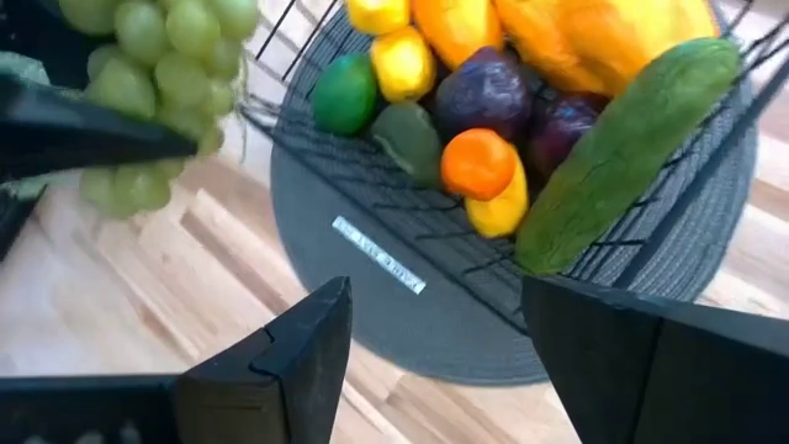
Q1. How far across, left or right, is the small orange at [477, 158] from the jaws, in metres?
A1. 0.033 m to the right.

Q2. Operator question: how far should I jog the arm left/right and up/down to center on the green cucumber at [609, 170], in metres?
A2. 0.092 m to the right, then 0.011 m up.

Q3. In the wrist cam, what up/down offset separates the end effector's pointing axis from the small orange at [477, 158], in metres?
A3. 0.009 m up.

